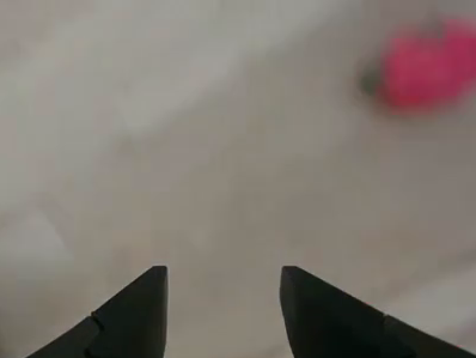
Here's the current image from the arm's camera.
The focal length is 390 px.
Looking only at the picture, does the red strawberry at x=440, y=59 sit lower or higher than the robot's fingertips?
In the picture, the red strawberry at x=440, y=59 appears higher than the robot's fingertips.
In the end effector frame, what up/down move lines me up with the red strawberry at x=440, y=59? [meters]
About 0.066 m up.
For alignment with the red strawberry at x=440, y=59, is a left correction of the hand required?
No
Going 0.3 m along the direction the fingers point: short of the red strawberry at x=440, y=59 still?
No
